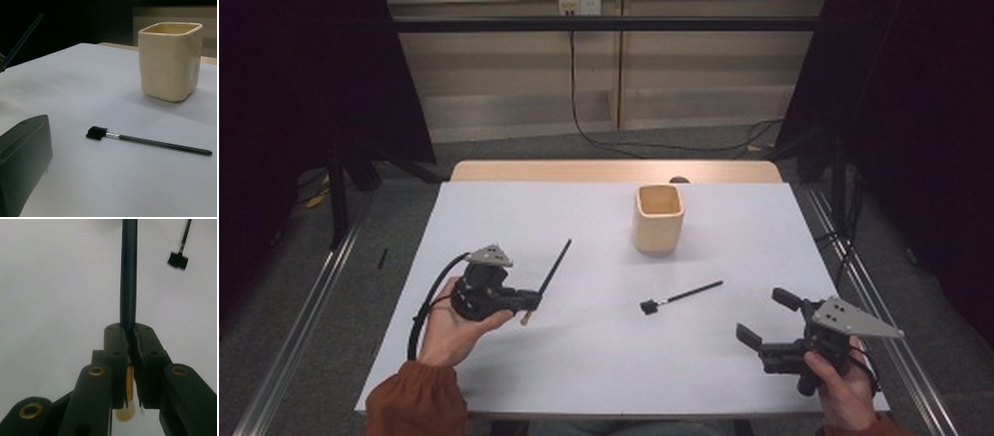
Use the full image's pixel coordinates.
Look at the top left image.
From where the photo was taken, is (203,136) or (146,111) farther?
(146,111)

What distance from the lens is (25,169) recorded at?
6.9 centimetres

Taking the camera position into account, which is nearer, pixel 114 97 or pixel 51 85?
pixel 114 97

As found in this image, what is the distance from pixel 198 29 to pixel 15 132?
11.22 inches

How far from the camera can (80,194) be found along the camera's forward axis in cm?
20.1

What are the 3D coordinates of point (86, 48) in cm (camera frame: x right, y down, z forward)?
(-7.2, -20.2, 66.9)

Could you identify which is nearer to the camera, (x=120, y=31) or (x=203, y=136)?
(x=203, y=136)

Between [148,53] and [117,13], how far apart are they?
108.0 cm

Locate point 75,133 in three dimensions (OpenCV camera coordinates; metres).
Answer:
(-0.046, 0.036, 0.288)

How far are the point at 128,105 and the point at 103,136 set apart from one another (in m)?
0.084

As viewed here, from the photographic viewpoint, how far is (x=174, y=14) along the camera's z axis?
4.725 feet

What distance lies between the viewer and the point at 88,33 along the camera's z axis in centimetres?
110.2

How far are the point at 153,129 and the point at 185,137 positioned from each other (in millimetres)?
45

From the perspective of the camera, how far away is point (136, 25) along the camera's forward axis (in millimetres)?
1718

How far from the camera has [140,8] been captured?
1.608m

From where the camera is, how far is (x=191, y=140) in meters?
0.238

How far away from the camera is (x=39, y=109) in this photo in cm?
36.0
